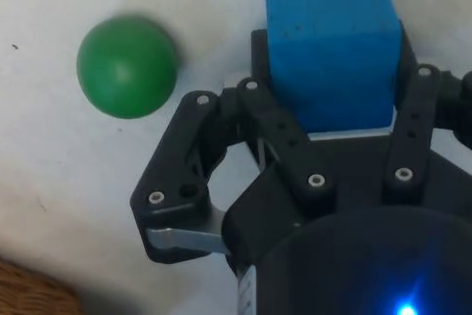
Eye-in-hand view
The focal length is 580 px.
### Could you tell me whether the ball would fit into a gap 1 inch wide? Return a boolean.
False

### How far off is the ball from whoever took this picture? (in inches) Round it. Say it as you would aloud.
Nine inches

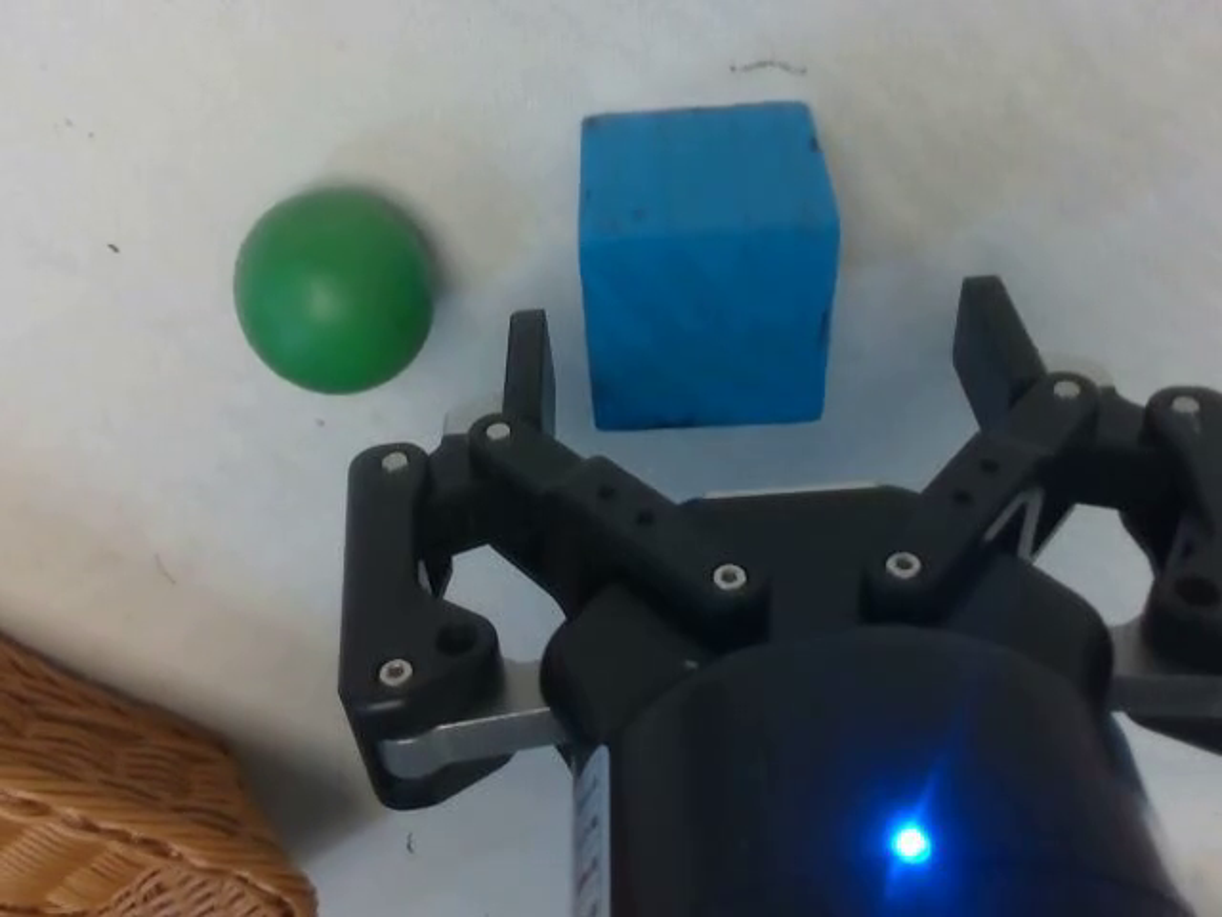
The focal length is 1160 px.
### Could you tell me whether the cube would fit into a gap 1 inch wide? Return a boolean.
False

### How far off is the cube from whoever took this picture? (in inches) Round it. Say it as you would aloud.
Nine inches

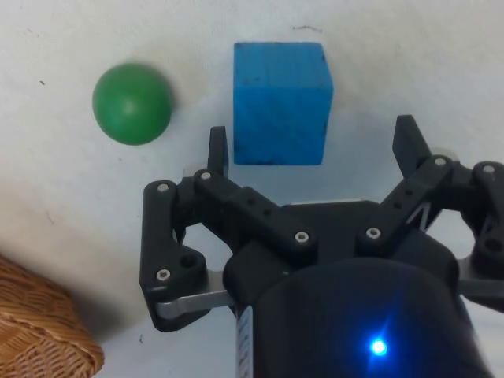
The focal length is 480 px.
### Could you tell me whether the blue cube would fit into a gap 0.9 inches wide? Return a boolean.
False

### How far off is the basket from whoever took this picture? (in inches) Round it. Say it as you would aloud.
Fourteen inches

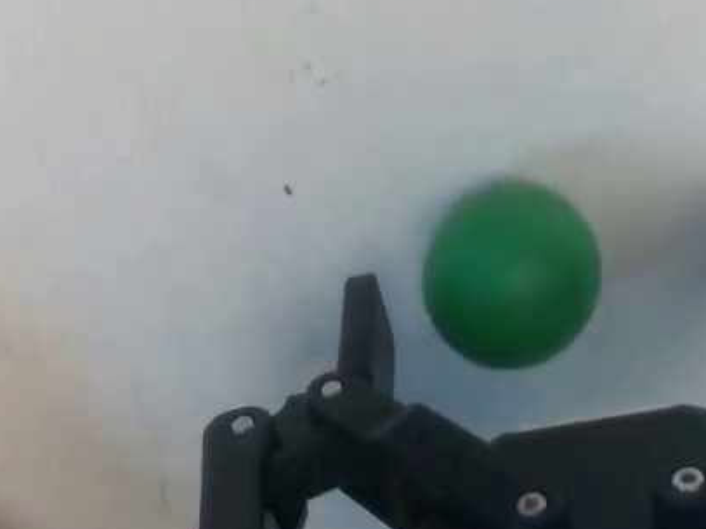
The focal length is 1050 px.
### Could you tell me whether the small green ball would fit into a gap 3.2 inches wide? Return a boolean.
True

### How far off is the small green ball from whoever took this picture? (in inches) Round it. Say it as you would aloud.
Nine inches

